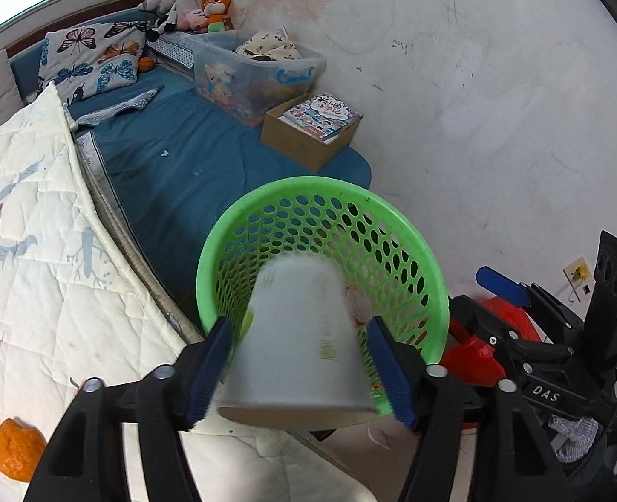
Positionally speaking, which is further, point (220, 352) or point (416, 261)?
point (416, 261)

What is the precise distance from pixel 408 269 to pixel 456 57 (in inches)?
24.70

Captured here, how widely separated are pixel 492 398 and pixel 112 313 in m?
0.209

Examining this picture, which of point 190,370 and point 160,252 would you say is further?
point 160,252

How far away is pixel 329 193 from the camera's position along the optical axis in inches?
12.59

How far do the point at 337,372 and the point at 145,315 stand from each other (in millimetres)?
132

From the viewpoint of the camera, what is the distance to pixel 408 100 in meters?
0.650

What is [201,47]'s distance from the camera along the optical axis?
62.8cm

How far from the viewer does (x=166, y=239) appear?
50.7 cm

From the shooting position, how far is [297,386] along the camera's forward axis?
3.33 inches

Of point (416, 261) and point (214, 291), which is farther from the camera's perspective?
point (416, 261)

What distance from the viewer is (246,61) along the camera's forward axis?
57.0 cm

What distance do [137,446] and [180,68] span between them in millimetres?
1293

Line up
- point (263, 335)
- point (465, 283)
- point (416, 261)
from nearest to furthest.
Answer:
point (263, 335) < point (416, 261) < point (465, 283)

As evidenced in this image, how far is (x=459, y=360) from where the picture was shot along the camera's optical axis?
0.558m

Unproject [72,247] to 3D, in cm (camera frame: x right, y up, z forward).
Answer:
(-18.9, 0.4, 14.8)

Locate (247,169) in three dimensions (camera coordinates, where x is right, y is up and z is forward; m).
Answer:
(-0.160, 0.217, 0.661)

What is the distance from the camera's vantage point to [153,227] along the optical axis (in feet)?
1.678

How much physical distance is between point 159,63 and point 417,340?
1.533 meters

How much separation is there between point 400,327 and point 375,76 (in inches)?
28.92

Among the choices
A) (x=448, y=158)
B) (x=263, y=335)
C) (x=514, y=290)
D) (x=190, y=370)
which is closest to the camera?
(x=190, y=370)

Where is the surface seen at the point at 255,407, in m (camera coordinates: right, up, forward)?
(-0.019, -0.058, 0.083)

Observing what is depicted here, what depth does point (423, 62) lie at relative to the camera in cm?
54.7
